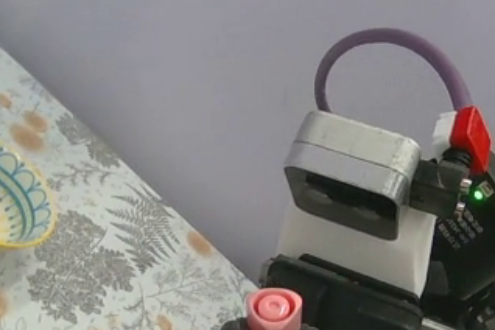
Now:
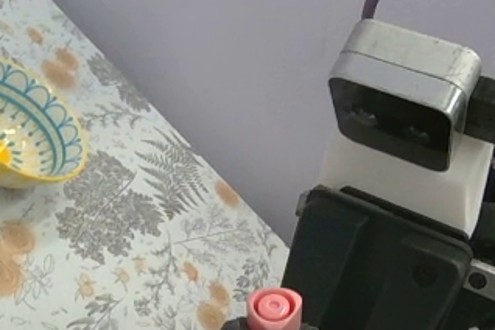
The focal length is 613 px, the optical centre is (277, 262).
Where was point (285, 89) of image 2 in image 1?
[251, 139]
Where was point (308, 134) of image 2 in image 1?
[276, 181]
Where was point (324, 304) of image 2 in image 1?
out of view
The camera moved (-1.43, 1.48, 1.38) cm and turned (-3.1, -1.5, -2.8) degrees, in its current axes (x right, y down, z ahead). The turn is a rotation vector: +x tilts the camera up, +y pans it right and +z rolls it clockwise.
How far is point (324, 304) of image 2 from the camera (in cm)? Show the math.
In image 1: out of view, so can't triangulate
Depth ≈ 20.7 cm
